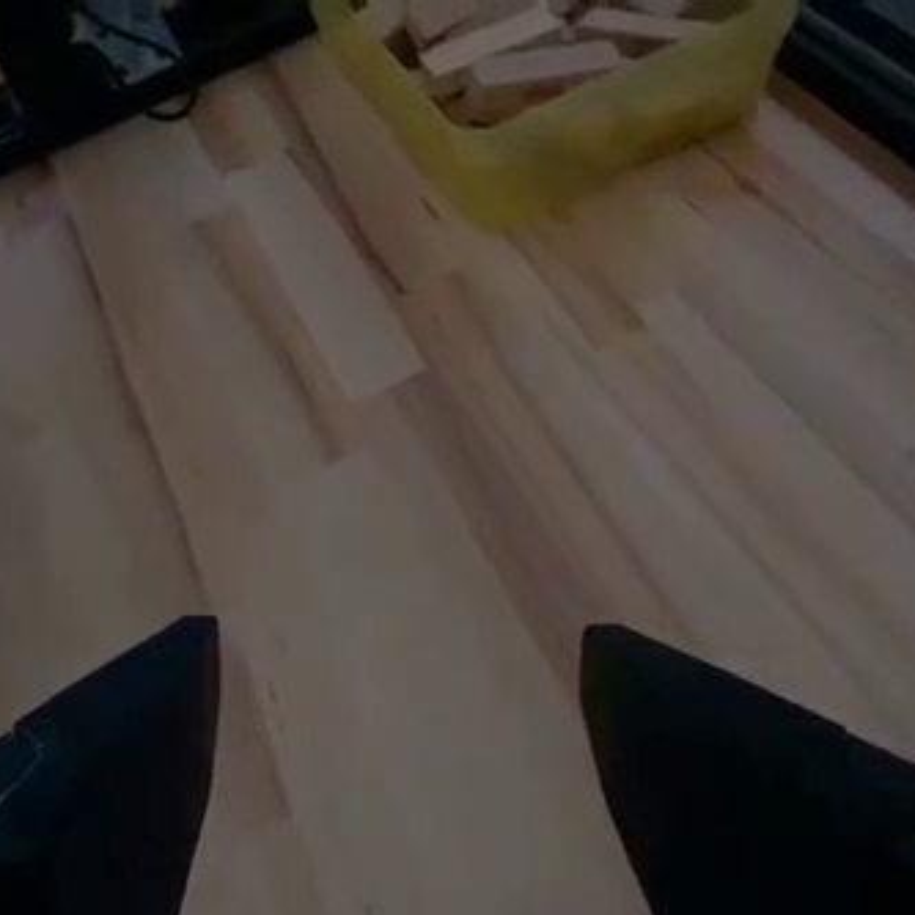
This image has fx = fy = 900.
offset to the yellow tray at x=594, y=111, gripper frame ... 11.5 cm right, 7.9 cm up, 36.5 cm forward.
